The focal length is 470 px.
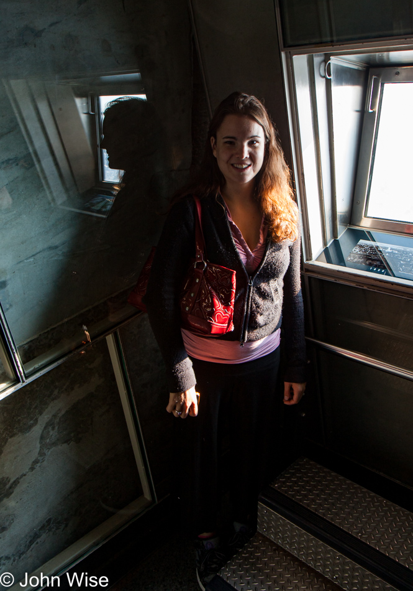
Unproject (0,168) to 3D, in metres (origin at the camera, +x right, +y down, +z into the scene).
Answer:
(-0.65, -0.40, 1.48)

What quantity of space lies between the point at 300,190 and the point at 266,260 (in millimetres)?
446

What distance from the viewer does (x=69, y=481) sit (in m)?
2.08

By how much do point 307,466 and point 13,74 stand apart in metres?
2.18

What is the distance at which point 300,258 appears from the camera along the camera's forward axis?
2141 millimetres

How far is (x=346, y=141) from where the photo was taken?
87.3 inches

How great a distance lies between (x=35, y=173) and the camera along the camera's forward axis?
5.20 feet

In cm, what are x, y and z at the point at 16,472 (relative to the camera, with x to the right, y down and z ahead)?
(-75, 70, 184)

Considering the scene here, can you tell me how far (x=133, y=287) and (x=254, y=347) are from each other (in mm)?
592

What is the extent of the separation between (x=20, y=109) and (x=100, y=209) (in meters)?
0.46

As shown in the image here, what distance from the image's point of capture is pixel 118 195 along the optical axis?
1.89 metres

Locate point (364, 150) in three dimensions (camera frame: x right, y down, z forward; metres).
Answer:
(0.78, -0.72, 2.31)

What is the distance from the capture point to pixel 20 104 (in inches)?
59.2

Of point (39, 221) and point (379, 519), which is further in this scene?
point (379, 519)

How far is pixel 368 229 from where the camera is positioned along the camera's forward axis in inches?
95.0

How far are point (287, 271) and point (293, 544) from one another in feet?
4.09

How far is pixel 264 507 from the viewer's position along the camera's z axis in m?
2.23

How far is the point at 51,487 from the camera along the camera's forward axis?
2.01 m

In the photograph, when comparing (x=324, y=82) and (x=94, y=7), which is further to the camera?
(x=324, y=82)

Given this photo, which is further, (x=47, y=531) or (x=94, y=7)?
(x=47, y=531)

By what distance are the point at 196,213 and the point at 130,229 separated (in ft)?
1.15
